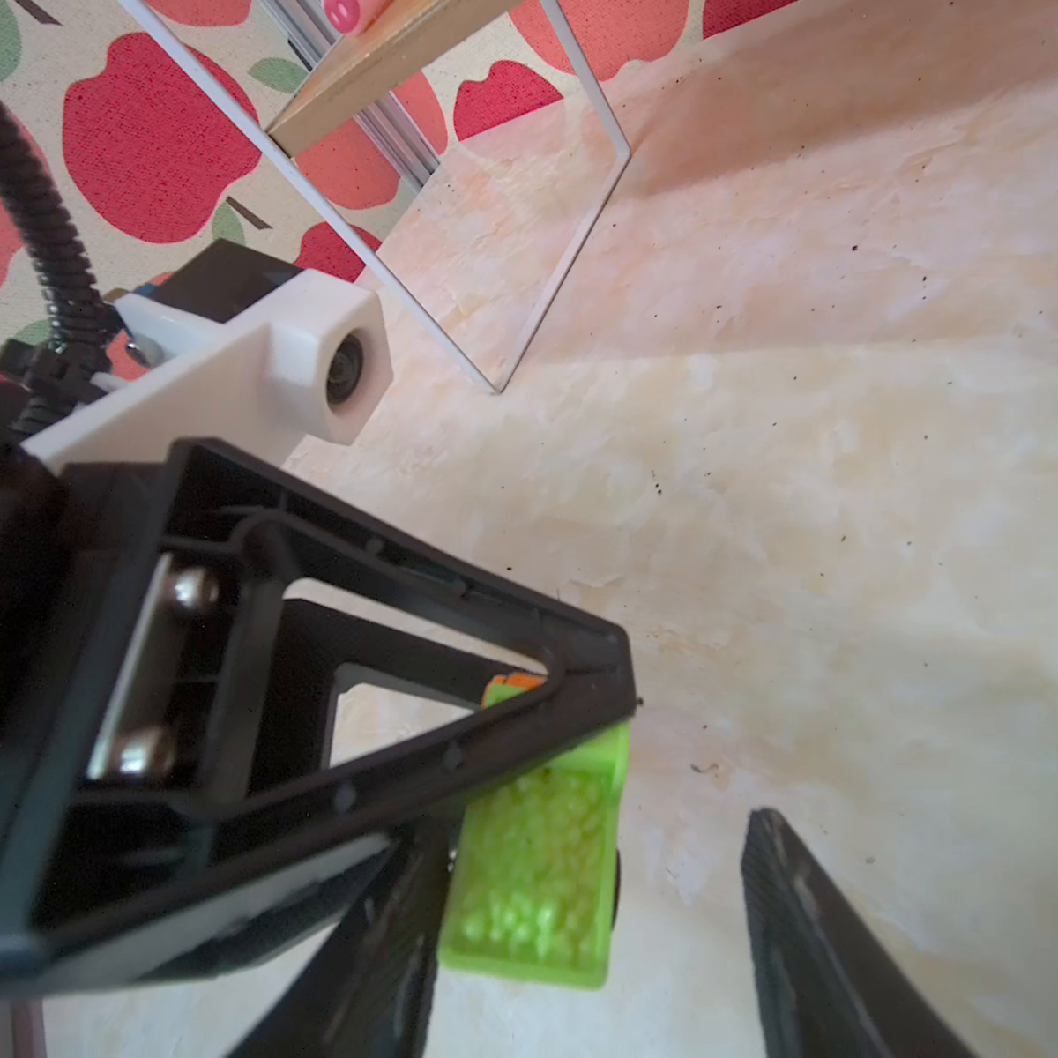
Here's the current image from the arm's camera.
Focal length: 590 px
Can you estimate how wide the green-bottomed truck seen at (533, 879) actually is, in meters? Probably around 0.026 meters.
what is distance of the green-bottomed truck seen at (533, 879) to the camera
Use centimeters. It's about 9.3 centimeters away.
